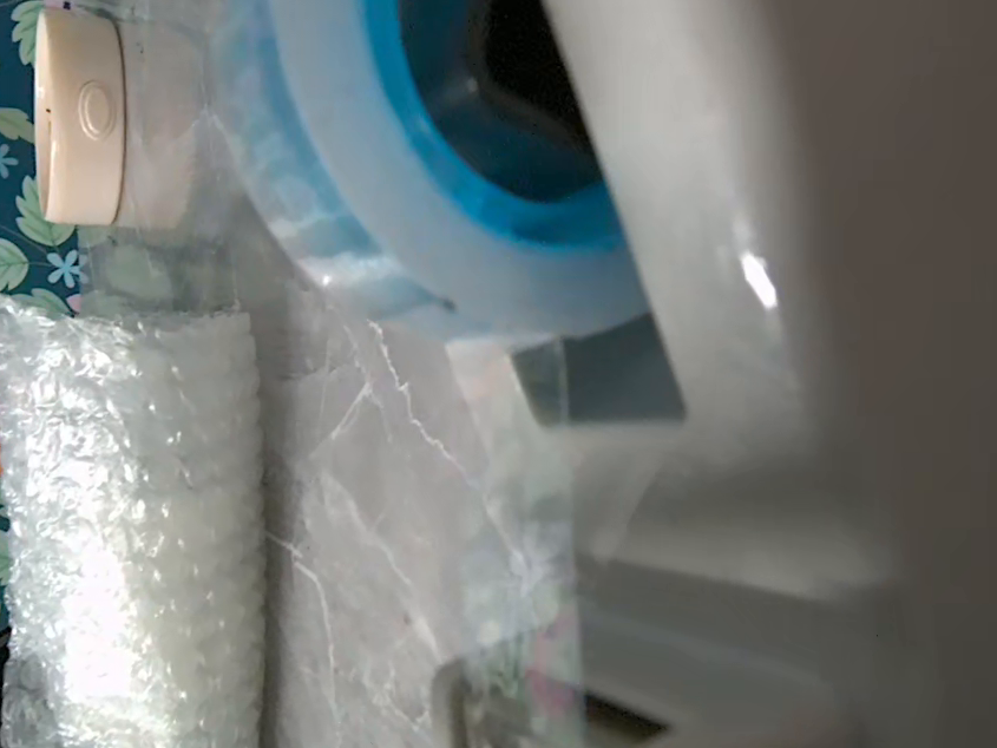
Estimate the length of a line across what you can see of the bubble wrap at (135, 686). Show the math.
Real size ≈ 7.9 cm
Edges: (5, 696), (262, 677)
Apparent size = sqrt((262 - 5)^2 + (696 - 677)^2) = 258 px
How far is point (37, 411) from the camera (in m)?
0.216
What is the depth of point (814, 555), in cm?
6.2
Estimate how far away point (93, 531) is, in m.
0.224
